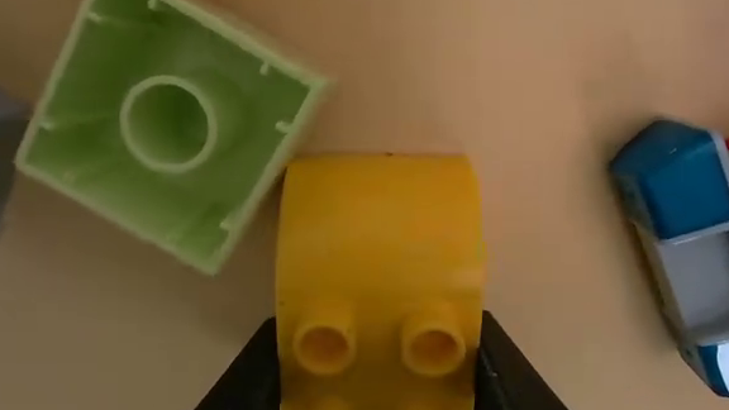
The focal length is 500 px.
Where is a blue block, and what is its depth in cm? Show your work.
Position in the image: (668, 176)
Opposite edges: (651, 123), (687, 233)
Span in pixels = √((687 - 651)² + (233 - 123)²) = 116 px
True span ≈ 1.9 cm
Distance from the camera = focal length × true span / span in pixels = 500 × 1.9 / 116 = 8.2 cm
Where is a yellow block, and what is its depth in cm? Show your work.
Position in the image: (381, 261)
Opposite edges: (277, 310), (481, 310)
Span in pixels = 481 - 277 = 204 px
True span ≈ 3.0 cm
Distance from the camera = focal length × true span / span in pixels = 500 × 3.0 / 204 = 7.4 cm
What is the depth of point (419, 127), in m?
0.09
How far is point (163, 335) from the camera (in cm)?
10.3
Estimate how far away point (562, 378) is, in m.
0.10
